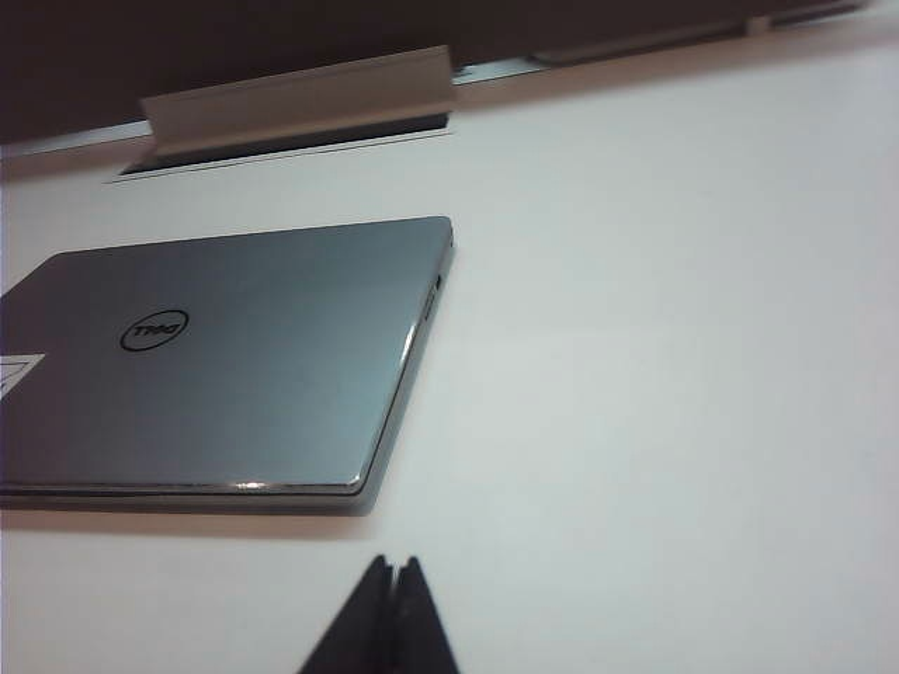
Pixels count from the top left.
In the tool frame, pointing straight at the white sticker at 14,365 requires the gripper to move down.
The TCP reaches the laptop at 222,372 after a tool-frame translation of 4.6 inches to the left, 4.3 inches down and 8.2 inches forward.
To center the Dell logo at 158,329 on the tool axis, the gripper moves 6.8 inches to the left and 4.5 inches down.
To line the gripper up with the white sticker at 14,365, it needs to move 10.1 inches to the left.
